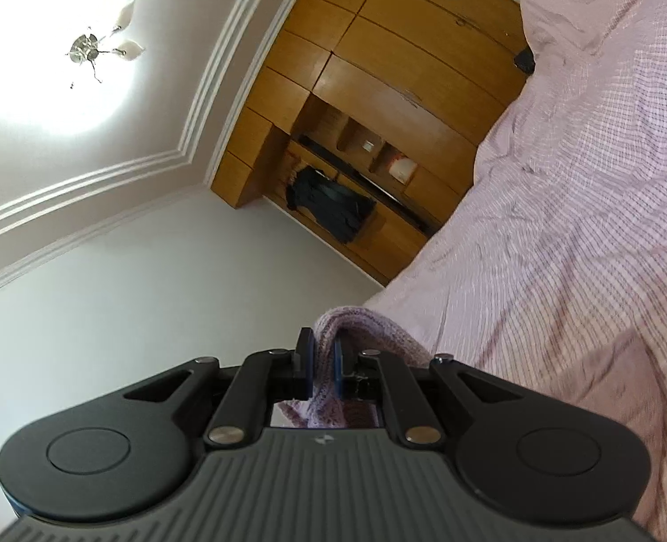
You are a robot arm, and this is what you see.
The distance between the lens and the spot at pixel <501, 249> is 0.6 m.
The depth gap between the spot at pixel <270, 313> and the farther spot at pixel <318, 258> is 0.9 m.
The distance from the camera to the spot at pixel <491, 99> comes out to 2.3 m.
As far as I can tell, the spot at pixel <107, 193> is 2.4 m from the camera.
The estimated depth of the spot at pixel <465, 89> from the camera is 2.3 m.
